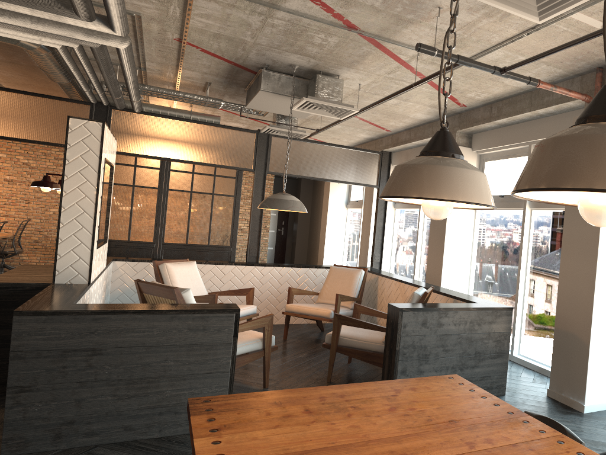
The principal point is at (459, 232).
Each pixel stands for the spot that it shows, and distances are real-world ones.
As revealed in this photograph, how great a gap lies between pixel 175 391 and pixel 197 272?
280 centimetres

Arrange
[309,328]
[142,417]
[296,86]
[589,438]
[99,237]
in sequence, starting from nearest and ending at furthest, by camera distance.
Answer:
[142,417]
[589,438]
[99,237]
[296,86]
[309,328]

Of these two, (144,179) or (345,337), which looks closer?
(345,337)

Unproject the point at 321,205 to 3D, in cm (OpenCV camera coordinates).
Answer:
(-367, -73, 1315)

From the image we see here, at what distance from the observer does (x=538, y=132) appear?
5.71 m

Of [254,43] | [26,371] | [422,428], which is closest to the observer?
[422,428]

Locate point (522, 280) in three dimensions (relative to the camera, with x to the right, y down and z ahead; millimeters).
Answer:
(770, 579, 5938)

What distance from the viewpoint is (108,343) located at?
3000 millimetres

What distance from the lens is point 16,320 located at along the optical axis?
2775 millimetres

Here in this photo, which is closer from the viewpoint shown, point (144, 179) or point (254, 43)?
point (254, 43)

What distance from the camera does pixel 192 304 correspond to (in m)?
3.39

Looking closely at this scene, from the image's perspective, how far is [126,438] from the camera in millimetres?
3072

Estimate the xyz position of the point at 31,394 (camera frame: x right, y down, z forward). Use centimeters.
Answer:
(-245, 93, 282)

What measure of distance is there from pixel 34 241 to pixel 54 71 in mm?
6592

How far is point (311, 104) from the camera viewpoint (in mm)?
5286

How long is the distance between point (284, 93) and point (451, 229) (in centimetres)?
270

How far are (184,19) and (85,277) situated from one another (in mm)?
2286

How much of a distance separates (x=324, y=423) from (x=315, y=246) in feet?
40.1

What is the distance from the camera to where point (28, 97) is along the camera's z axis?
5948 mm

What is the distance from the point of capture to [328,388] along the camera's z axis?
2.02 meters

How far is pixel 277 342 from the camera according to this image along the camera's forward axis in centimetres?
583

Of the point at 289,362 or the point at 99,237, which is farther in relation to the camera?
the point at 289,362

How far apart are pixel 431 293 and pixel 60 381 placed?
9.90ft
